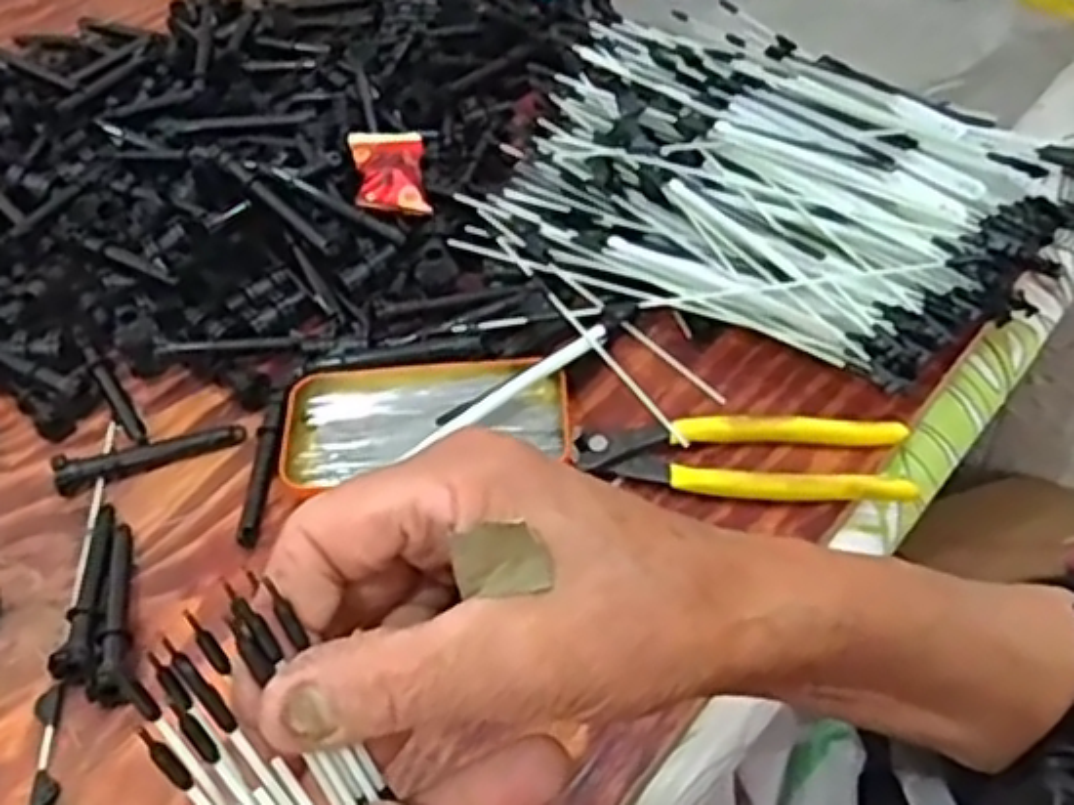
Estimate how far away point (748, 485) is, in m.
0.535
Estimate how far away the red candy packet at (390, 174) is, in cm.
67.7
